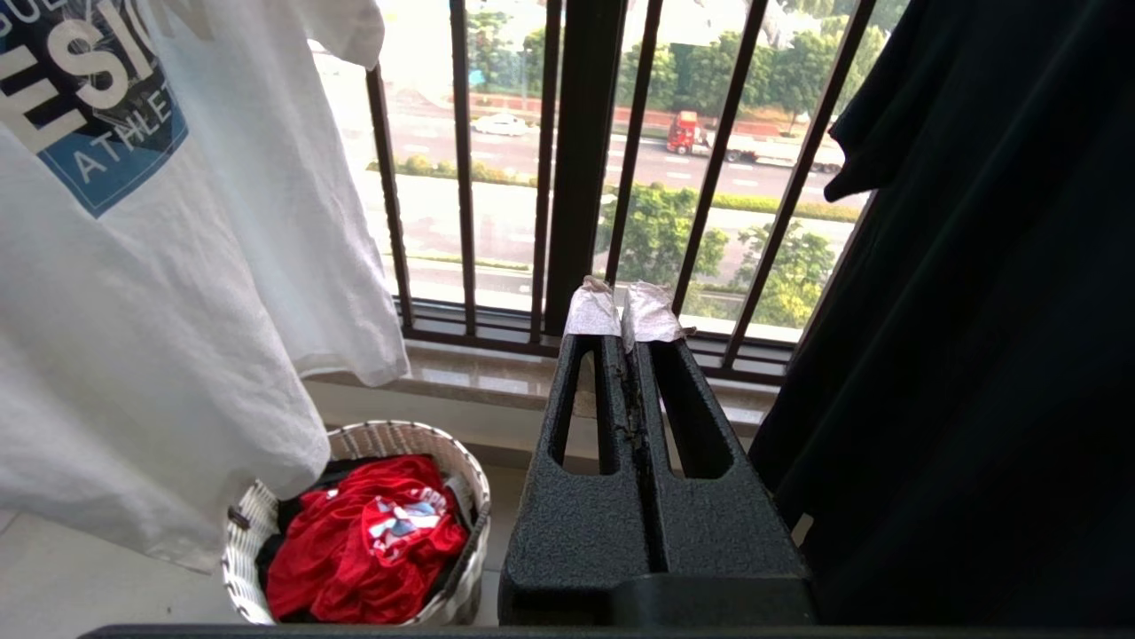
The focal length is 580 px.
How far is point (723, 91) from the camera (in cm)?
76.6
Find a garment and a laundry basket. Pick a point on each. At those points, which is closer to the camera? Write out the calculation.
Garment: at (376, 535), depth: about 78.6 cm
Laundry basket: at (372, 437), depth: about 92.7 cm
Comparison: 78.6 < 92.7
Answer: garment
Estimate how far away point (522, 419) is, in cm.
122.4
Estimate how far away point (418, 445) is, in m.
0.974
